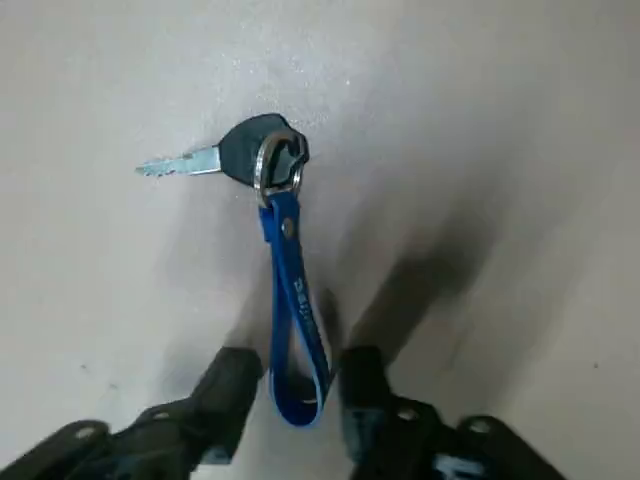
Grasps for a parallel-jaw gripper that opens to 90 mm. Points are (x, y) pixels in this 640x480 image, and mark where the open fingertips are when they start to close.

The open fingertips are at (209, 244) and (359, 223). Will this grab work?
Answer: Yes

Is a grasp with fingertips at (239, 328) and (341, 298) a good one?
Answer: Yes

